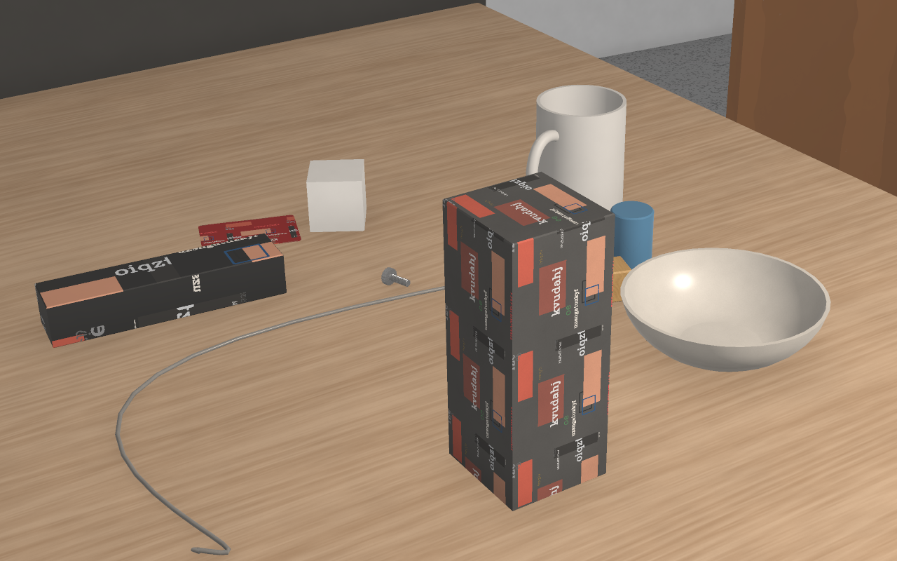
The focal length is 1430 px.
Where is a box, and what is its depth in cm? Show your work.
Location: (528, 335)
Endpoints: (527, 175), (536, 501)
Size in the image = √((536 − 527)² + (501 − 175)²) = 326 px
True size ≈ 20.6 cm
Depth = focal length × true size / size in the image = 1430 × 20.6 / 326 = 90.4 cm
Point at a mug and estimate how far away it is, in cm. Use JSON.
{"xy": [581, 141], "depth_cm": 122.4}
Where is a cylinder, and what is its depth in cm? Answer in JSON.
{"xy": [633, 231], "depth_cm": 116.4}
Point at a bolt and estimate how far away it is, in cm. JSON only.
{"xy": [392, 278], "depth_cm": 117.0}
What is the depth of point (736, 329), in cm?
109.2
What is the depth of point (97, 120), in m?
1.519
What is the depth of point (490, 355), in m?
0.875
